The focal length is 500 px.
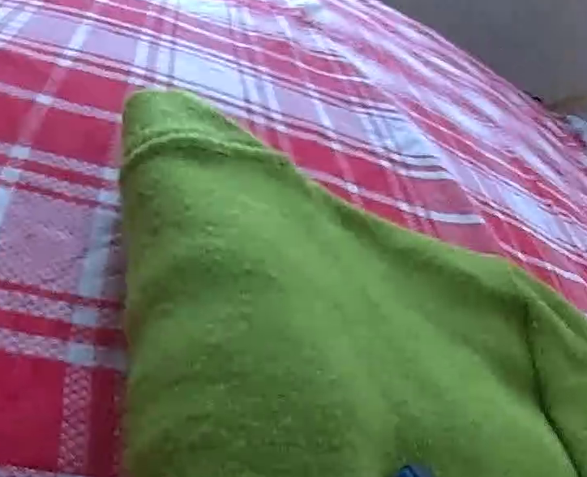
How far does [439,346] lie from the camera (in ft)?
0.531

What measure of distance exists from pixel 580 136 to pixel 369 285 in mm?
1472

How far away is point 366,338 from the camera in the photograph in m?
0.138

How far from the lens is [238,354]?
104mm

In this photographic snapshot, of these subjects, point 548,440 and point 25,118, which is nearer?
point 548,440

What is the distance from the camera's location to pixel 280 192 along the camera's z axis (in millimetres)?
167

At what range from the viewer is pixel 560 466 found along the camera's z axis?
0.145m

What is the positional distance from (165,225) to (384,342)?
0.072 meters

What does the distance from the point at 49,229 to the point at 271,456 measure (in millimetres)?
108

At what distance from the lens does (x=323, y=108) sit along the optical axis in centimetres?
35.2

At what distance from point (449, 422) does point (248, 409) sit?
2.74 inches

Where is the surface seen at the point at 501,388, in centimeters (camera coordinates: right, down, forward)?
(7.8, 5.0, 16.5)

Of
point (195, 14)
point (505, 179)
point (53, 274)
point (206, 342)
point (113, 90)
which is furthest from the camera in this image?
point (505, 179)

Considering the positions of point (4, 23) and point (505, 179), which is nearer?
point (4, 23)

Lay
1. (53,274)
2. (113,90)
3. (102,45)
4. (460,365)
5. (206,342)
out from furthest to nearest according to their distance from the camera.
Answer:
1. (102,45)
2. (113,90)
3. (460,365)
4. (53,274)
5. (206,342)

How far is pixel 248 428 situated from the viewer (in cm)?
9.3

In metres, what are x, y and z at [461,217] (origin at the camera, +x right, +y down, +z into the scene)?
(0.115, -0.017, 0.325)

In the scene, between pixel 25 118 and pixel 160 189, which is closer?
pixel 160 189

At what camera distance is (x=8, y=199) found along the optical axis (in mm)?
151

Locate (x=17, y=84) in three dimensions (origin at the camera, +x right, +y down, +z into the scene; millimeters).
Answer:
(-124, -79, 202)

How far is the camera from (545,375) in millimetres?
183

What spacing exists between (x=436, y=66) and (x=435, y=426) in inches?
30.19

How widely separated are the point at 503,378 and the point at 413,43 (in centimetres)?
81.5
